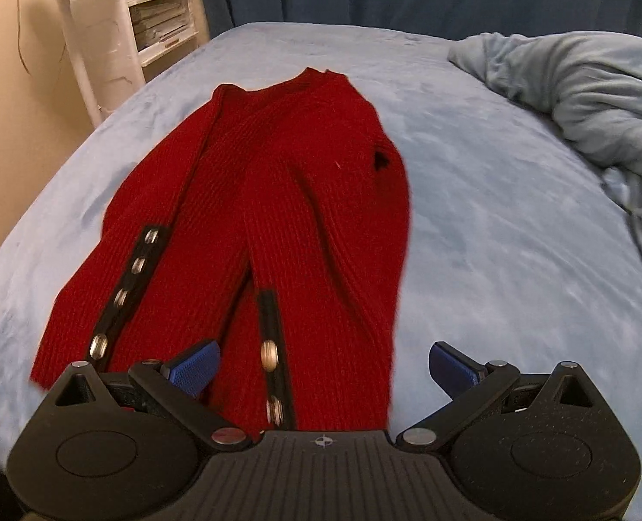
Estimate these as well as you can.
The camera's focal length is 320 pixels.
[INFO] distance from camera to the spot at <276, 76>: 63.8 centimetres
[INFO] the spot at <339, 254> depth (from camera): 26.0 centimetres
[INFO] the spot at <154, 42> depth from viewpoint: 84.9 centimetres
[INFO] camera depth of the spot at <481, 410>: 6.4 centimetres
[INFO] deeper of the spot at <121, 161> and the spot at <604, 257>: the spot at <121, 161>
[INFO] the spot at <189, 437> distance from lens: 5.6 centimetres
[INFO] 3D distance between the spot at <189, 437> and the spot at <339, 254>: 21.2 centimetres
